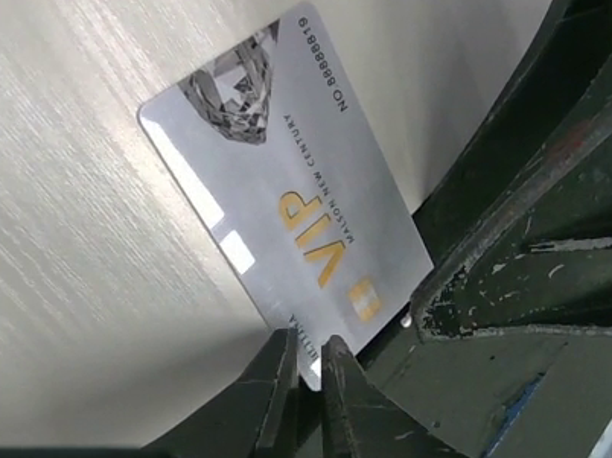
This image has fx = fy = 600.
How far is the card at (294, 197) from the end of the gripper fingers (centimetres)? Reply in plain English. -> From the fingertips, the distance to the card at (294, 197) comes to 3.8 cm.
